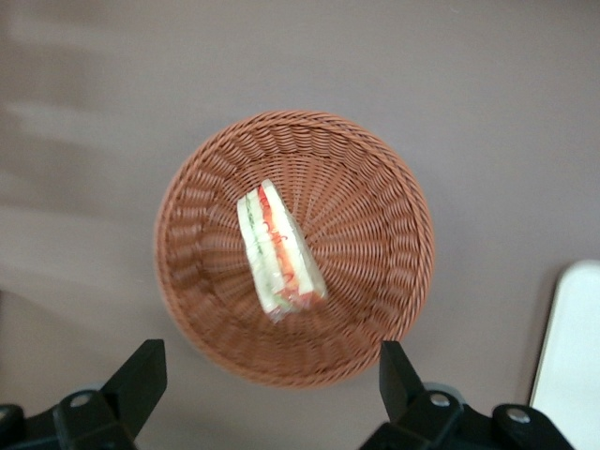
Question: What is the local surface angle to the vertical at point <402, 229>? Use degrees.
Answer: 25°

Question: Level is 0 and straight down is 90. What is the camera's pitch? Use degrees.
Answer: 87°

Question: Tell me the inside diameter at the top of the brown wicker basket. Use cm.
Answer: 27.3 cm

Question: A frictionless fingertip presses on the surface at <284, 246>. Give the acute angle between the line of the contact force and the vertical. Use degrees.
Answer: 37°

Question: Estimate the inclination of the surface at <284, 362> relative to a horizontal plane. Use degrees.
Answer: 53°

